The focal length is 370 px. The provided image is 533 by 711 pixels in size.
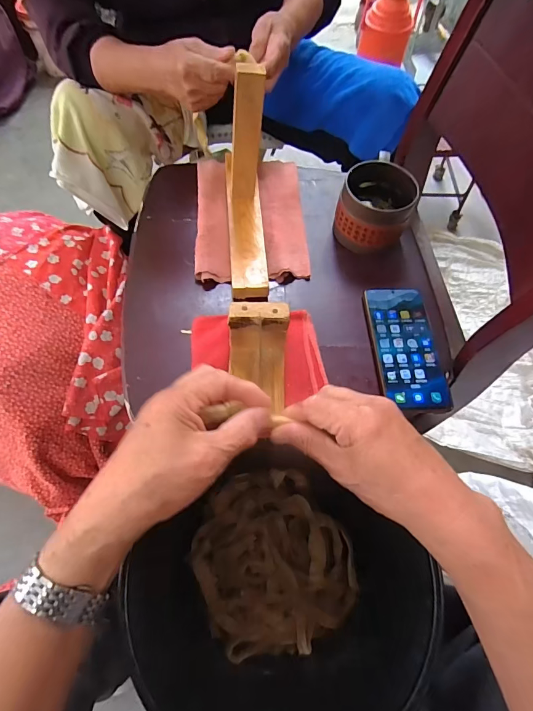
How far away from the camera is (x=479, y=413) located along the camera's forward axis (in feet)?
2.745

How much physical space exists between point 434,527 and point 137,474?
19.0cm

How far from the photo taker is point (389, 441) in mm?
249

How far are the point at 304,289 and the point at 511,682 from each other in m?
0.402

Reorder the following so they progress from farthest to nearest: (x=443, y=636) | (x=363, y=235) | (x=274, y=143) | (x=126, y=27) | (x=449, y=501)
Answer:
(x=274, y=143) > (x=126, y=27) > (x=363, y=235) > (x=443, y=636) > (x=449, y=501)

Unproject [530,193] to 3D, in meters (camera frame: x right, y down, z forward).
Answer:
(0.261, -0.160, 0.367)

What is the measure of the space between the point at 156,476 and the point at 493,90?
1.653ft

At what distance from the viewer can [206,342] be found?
43.6 cm

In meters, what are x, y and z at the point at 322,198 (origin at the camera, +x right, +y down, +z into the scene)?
(0.085, -0.236, 0.561)

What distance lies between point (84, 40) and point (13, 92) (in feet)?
3.714

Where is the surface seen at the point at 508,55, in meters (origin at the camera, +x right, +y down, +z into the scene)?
(0.248, -0.307, 0.381)

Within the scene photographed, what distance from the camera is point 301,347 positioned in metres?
0.442

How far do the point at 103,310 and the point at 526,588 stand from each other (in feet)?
2.312

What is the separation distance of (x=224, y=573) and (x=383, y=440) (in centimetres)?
50.0

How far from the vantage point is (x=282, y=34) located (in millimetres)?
515

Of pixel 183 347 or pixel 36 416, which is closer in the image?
pixel 183 347

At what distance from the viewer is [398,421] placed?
0.259 m

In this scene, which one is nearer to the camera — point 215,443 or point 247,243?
point 215,443

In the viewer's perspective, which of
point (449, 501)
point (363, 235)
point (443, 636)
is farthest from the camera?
point (363, 235)

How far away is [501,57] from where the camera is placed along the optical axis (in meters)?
0.386

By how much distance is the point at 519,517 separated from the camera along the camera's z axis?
0.634 meters

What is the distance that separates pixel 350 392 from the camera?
0.958 feet
